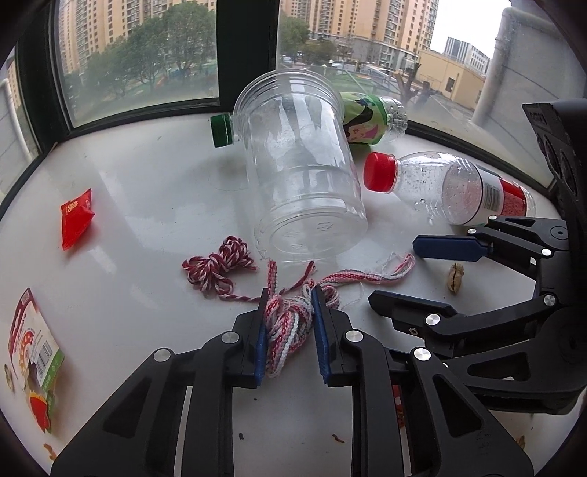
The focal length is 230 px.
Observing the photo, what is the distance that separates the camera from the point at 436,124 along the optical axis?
0.958 ft

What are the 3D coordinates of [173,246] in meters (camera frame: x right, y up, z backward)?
(-0.085, -0.005, -0.147)

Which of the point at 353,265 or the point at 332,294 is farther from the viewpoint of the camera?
the point at 353,265

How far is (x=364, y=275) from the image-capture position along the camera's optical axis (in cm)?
14.1

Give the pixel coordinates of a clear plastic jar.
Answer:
(301,172)

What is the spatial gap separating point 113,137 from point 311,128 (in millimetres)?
350

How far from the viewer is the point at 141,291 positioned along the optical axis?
4.85 inches

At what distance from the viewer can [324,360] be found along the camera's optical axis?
7.1cm

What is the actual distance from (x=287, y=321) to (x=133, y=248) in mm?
131

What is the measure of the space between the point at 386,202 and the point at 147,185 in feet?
0.750

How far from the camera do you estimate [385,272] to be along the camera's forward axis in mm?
146

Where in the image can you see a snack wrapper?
(33,352)

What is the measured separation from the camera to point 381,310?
0.401ft

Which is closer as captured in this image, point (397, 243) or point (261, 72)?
point (397, 243)

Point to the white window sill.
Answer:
[154, 205]

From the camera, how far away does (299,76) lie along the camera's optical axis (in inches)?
5.31

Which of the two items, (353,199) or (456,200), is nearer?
(353,199)

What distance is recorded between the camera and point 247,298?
0.420 ft

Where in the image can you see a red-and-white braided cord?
(289, 326)

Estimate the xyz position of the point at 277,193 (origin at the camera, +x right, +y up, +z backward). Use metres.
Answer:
(-0.007, 0.021, -0.104)

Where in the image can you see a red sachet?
[75, 217]

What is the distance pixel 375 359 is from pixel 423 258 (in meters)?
0.123
